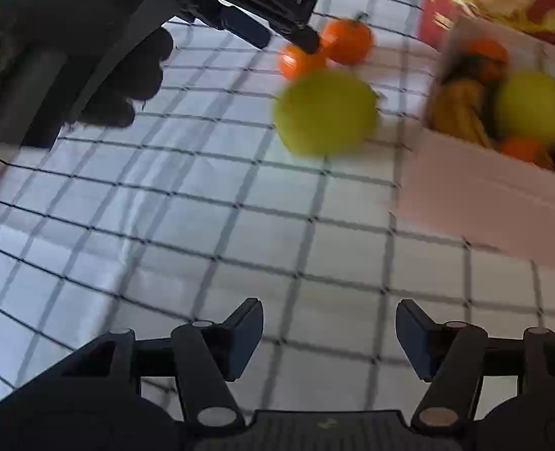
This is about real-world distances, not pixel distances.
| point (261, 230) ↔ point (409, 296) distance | 92 millimeters |
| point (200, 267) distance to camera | 208 millimeters |
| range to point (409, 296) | 188 millimeters |
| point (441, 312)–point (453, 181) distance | 69 millimeters |
